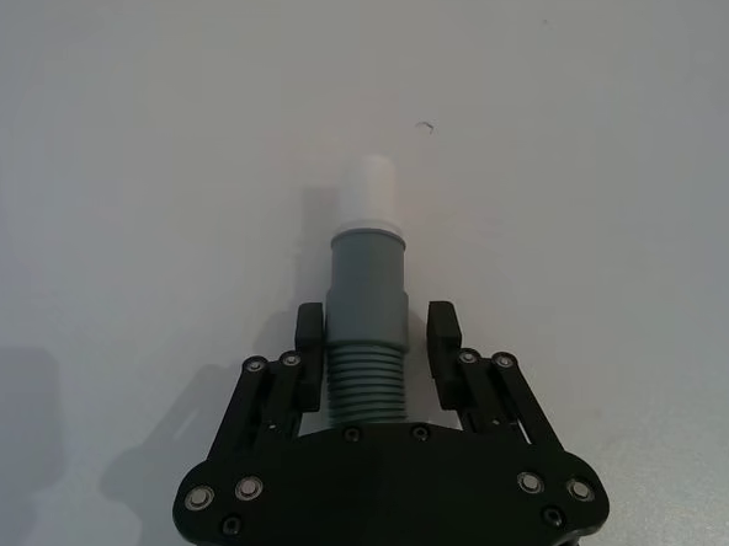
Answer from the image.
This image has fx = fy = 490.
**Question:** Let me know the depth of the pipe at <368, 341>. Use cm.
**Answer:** 15.3

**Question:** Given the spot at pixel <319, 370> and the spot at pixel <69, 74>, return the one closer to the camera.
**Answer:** spot at pixel <319, 370>

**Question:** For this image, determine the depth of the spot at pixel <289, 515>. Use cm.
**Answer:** 9.7

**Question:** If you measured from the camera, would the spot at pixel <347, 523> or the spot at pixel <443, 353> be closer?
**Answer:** spot at pixel <347, 523>

